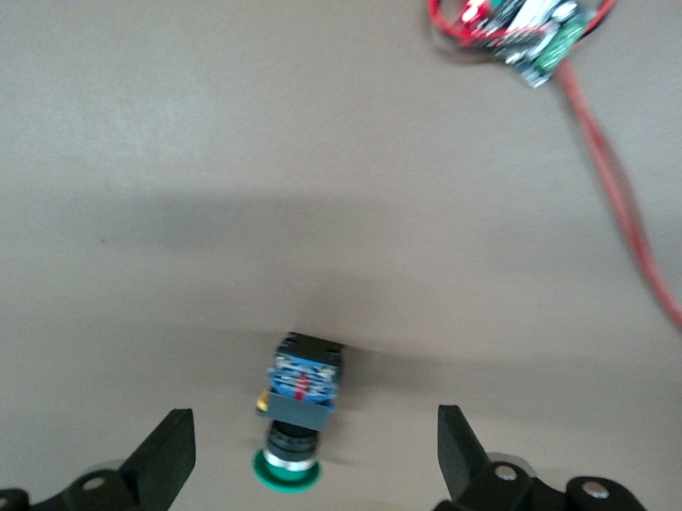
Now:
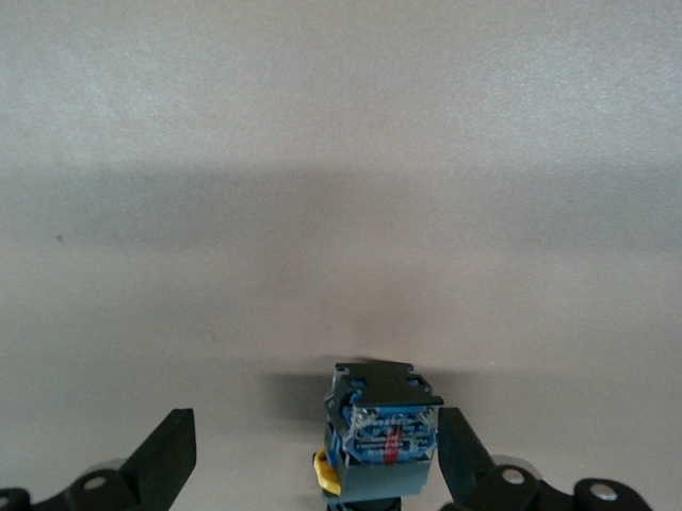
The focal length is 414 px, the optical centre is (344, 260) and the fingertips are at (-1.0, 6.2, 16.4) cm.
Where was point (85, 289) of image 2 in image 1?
[117, 277]
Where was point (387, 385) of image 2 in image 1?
[310, 347]
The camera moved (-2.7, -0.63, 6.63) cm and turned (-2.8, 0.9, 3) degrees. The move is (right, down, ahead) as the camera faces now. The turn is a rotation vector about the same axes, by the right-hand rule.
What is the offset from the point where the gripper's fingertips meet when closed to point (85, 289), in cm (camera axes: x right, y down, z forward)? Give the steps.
Same point in image 1: (117, 277)
Lens distortion: small
With the camera's turn undone = (117, 277) rotated by (2.8, -0.9, -3) degrees = (110, 269)
Shift in x = 110 - 85 = 25 px
Pixels from centre = 110 - 344 = -234 px
Depth = (focal length * move right - pixels from centre * move ahead) / shift = (414 * (-2.7) - (-234) * 6.63) / 25 = (-1117.8 - (-1551.42)) / 25 = 433.62 / 25 = 17.3 cm
Right of the camera = (x - centre x) * depth / focal length = (85 - 344) * 17.3 / 414 = -10.8 cm
Down from the camera = (y - centre y) * depth / focal length = (289 - 260) * 17.3 / 414 = 1.2 cm
Offset = (right, down, depth) - fingertips = (-10.8, 1.2, 17.3) - (-1.0, 6.2, 16.4) = (-9.8, -5.0, 0.9) cm
Between the fingers? no
